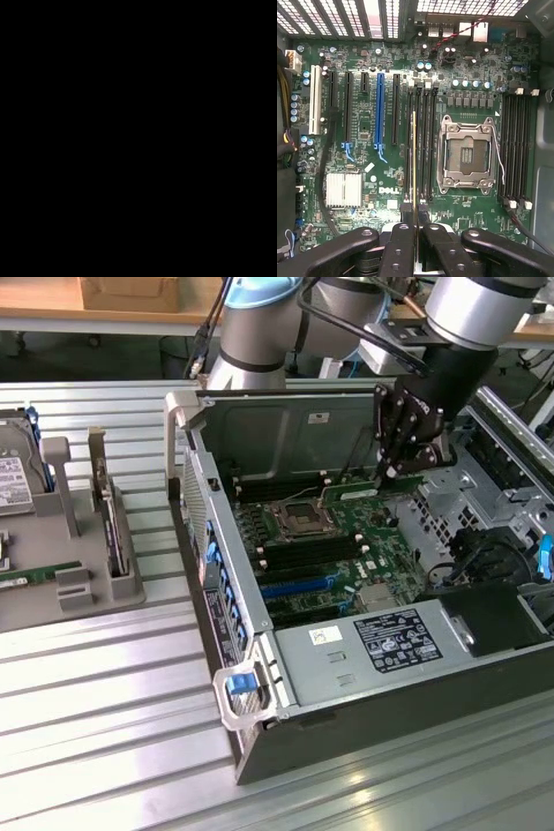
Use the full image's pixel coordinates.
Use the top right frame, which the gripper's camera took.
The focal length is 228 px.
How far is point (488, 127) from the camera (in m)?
0.29
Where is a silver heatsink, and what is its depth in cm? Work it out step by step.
Location: (344, 190)
Opposite edges: (326, 189), (362, 190)
Size in pixels = √((362 − 326)² + (190 − 189)²) = 36 px
Actual size ≈ 4.6 cm
Depth = focal length × actual size ÷ size in pixels = 228 × 4.6 ÷ 36 = 29.1 cm
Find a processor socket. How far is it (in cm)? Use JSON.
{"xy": [467, 153], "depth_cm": 29.6}
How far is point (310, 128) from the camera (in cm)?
28.1
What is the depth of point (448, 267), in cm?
7.5
